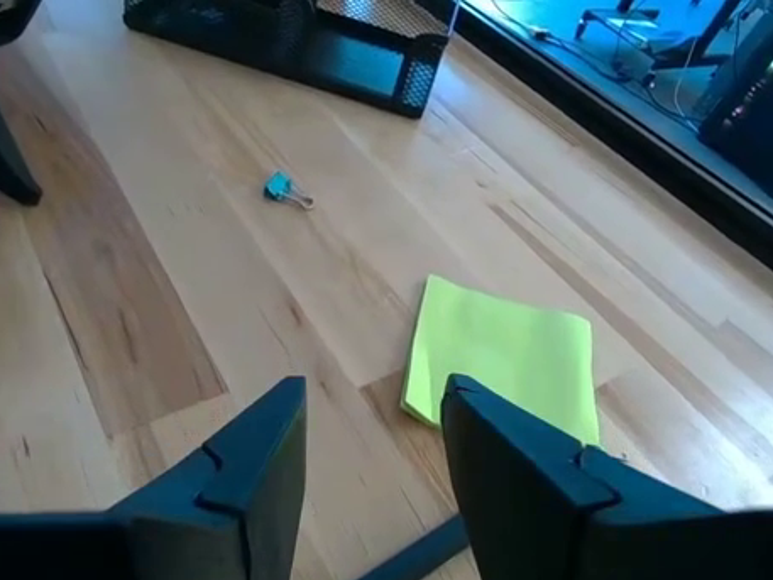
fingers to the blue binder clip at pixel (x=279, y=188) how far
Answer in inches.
Looks like 7.2 inches.

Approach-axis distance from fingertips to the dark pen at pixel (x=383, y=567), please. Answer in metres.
About 0.033 metres along the axis.

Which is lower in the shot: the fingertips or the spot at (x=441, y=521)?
In the shot, the spot at (x=441, y=521) appears lower than the fingertips.

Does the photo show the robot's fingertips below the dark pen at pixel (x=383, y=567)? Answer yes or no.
No.

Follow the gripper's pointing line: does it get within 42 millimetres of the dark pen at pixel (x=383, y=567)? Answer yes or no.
no

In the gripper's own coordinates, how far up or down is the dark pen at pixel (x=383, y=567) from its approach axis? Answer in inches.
Move 3.0 inches down.

